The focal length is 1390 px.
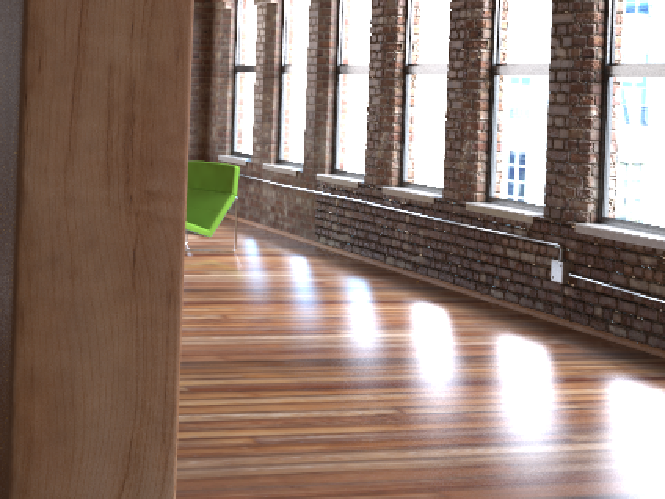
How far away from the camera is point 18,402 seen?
227 cm

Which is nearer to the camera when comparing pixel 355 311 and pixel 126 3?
pixel 126 3

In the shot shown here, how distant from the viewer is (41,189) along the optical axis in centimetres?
225

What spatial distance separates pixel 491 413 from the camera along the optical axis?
6871 mm

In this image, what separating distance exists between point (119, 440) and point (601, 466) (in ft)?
13.1

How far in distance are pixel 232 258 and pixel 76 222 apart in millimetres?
9947

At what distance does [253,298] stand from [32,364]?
769 cm

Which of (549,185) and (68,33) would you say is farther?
(549,185)

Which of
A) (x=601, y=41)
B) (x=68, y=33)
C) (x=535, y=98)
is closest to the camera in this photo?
(x=68, y=33)

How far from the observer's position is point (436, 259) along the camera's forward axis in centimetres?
1126

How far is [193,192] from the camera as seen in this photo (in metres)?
12.8

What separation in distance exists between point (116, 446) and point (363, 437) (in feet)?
13.0

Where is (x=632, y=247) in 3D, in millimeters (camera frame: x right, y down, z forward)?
(1826, -31, 8884)

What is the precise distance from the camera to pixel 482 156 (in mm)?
10776

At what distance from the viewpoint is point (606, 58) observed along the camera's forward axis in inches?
368

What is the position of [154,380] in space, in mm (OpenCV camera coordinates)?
(-301, 221, 2364)

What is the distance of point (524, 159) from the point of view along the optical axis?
10.3 metres

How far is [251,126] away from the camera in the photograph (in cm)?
1561

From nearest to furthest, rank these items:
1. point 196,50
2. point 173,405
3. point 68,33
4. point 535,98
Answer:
point 68,33 < point 173,405 < point 535,98 < point 196,50

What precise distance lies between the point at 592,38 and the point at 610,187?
0.98 m

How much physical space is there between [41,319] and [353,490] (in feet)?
10.8

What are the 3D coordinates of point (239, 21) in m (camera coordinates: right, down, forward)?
(-1.07, -2.64, 16.00)

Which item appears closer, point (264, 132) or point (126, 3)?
point (126, 3)
